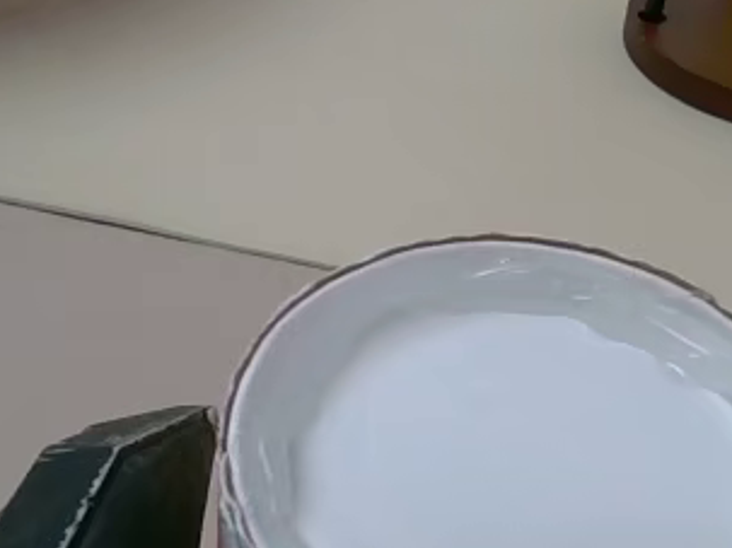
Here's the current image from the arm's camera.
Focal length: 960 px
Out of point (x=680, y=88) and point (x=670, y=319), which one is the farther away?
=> point (x=680, y=88)
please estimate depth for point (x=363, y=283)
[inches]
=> 3.8 in
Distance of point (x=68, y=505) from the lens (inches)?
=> 2.7 in
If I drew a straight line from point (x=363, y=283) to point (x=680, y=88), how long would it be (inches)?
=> 9.3 in
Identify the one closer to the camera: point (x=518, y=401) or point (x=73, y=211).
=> point (x=518, y=401)
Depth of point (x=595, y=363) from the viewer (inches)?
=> 3.6 in
